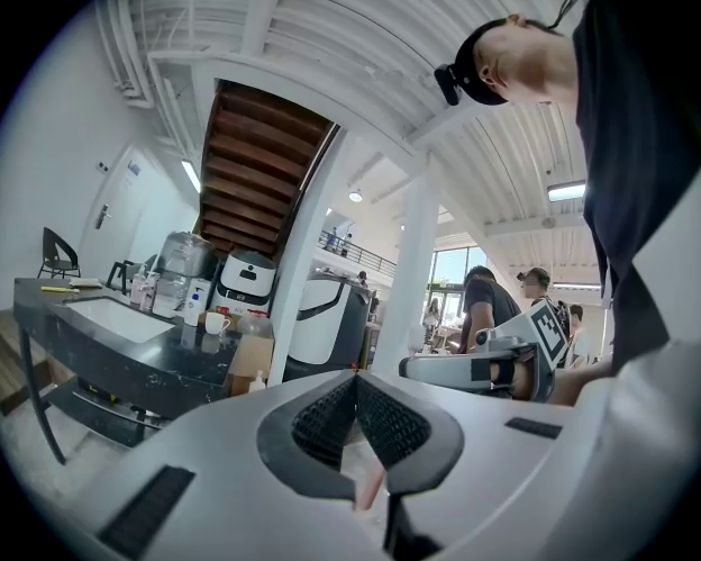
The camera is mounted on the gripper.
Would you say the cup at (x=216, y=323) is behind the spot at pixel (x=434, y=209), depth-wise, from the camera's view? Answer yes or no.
no
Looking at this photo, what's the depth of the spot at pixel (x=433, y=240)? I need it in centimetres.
I'd estimate 143.5 cm.
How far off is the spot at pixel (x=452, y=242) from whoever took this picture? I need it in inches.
242.1 in, roughly.
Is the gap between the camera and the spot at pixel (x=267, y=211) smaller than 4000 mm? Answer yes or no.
yes
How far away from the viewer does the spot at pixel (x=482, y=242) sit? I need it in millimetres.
I'd estimate 2322 mm.
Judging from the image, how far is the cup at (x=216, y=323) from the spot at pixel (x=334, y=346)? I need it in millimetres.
Roughly 1034 mm.
